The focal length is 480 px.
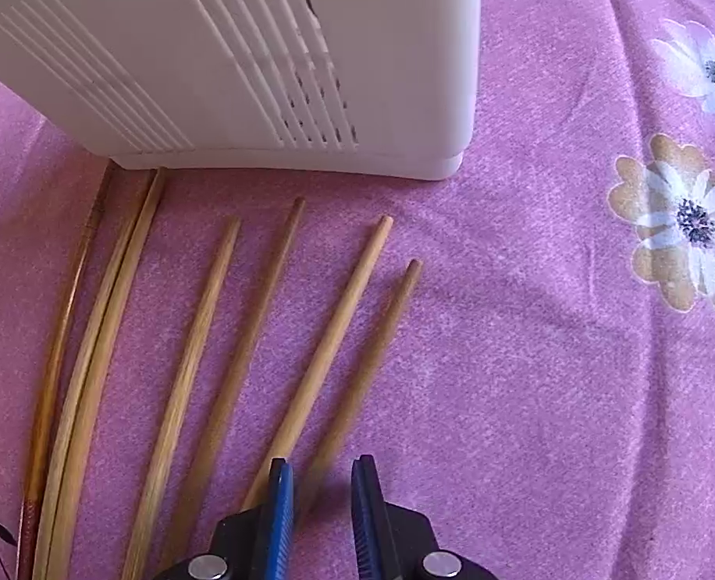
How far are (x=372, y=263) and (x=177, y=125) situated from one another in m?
0.072

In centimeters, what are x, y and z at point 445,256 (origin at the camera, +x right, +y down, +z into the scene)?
(2.6, -1.0, 14.1)

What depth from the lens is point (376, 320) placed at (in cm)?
13.9

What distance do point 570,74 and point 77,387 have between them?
0.212m

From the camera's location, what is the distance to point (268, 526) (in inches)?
3.39

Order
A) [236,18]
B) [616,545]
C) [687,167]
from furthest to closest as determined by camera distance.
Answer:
[687,167] > [616,545] > [236,18]

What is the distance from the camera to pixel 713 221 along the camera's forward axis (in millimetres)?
131

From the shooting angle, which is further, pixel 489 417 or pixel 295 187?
pixel 295 187

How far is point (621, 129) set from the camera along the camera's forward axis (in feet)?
0.477

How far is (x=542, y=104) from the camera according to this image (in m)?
0.153

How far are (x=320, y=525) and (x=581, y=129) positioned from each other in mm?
153

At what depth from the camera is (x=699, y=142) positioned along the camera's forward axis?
0.141m

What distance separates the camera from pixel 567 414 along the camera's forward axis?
12.2 centimetres

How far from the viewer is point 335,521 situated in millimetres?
123

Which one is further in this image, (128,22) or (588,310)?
(588,310)

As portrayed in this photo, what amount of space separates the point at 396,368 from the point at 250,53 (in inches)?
3.57

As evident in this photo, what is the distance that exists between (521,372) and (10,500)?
7.59 inches

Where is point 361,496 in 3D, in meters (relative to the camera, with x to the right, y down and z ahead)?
(0.001, 0.045, 0.098)

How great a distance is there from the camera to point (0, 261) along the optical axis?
6.92 inches

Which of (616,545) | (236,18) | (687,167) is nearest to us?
(236,18)

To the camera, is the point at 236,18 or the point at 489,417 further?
the point at 489,417

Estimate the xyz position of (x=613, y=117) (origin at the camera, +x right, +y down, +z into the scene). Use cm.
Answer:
(9.1, -6.4, 14.7)

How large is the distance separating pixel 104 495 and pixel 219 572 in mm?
93
